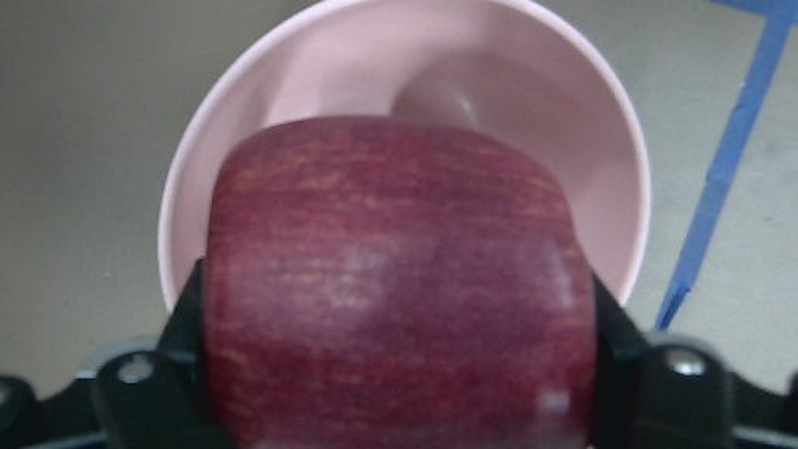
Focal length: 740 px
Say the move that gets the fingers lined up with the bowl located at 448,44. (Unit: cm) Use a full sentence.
The alignment correction needed for the bowl located at 448,44 in the end effector's frame is 2.1 cm to the right and 4.7 cm up.
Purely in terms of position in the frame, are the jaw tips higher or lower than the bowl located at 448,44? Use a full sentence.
The jaw tips are lower in the frame.
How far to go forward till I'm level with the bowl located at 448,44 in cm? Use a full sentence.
Along the gripper's pointing direction, the bowl located at 448,44 lies ahead of the fingertips by 7.4 cm.
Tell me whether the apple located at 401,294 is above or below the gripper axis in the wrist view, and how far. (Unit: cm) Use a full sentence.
According to the wrist camera, the apple located at 401,294 sits relative to the claw's center line at 1.7 cm up.
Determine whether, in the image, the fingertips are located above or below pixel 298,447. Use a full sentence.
In the image, the fingertips are above pixel 298,447.
